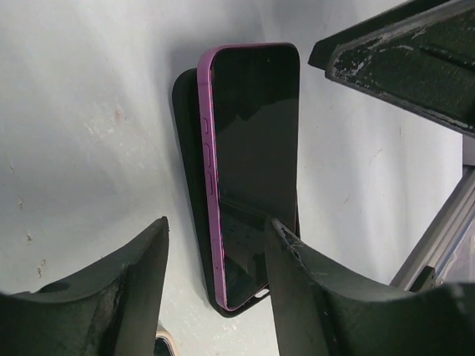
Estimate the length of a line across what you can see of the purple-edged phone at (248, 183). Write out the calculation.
Real span: about 14.5 cm
Endpoints: (248, 44), (248, 299)
Span in pixels = 299 - 44 = 255 px
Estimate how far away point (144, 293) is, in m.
0.102
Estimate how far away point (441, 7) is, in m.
0.124
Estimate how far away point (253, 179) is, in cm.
18.0
